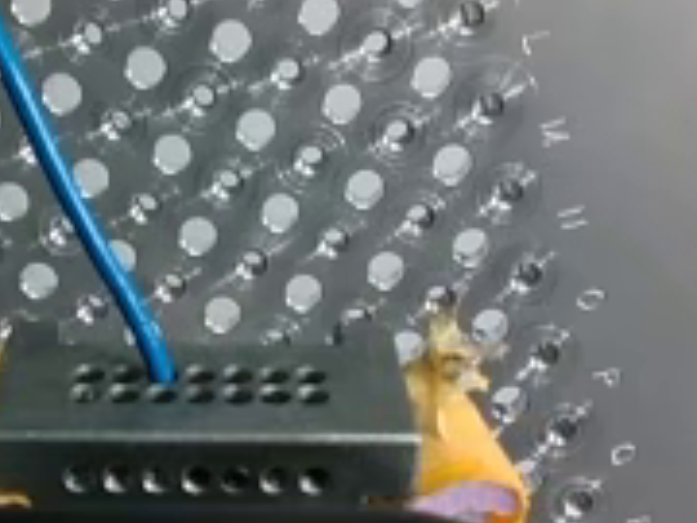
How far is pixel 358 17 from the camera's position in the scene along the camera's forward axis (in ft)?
0.866

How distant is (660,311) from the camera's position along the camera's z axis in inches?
11.86

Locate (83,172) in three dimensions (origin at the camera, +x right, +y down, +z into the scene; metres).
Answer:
(-0.061, -0.021, 0.267)

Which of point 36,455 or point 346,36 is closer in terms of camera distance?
point 36,455

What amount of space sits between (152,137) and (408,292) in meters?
0.071

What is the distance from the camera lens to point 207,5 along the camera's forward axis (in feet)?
0.853

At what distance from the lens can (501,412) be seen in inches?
11.72

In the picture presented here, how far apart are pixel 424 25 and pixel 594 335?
0.292 ft

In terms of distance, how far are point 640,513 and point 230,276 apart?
5.11 inches

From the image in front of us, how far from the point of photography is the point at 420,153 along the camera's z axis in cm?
27.4

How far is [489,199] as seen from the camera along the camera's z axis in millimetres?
279

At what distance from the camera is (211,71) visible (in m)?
0.264

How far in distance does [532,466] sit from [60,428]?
0.705ft

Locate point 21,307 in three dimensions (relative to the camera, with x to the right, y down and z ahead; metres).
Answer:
(-0.079, 0.011, 0.275)

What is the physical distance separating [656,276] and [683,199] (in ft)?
0.064

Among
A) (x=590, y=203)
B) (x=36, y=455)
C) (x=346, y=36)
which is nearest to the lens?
(x=36, y=455)

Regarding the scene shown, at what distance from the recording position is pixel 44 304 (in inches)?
10.82

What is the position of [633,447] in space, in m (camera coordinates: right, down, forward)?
(0.073, 0.049, 0.312)

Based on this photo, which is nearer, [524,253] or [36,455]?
[36,455]

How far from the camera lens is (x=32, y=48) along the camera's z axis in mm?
259

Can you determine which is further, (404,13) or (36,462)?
(404,13)

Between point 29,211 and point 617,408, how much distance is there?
0.512 ft

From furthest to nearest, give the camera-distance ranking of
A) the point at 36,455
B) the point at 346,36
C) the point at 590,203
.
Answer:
the point at 590,203 > the point at 346,36 > the point at 36,455
